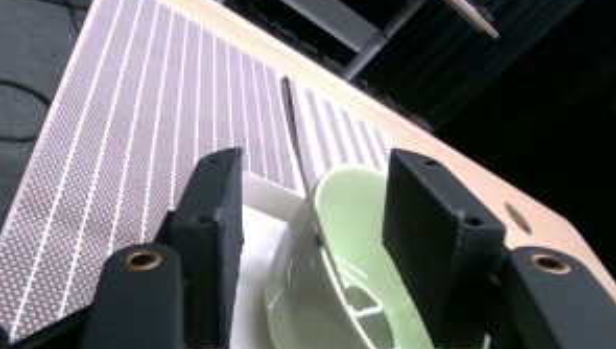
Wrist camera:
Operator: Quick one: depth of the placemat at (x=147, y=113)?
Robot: 9.9 inches
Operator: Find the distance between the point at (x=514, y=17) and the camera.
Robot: 99.6 inches
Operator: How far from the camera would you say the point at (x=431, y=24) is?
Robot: 98.4 inches
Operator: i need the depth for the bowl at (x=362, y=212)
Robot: 9.4 inches
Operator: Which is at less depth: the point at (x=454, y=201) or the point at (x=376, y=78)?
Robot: the point at (x=454, y=201)
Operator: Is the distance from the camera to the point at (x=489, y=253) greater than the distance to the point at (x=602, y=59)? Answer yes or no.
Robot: no
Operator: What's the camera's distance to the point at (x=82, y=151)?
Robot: 8.1 inches
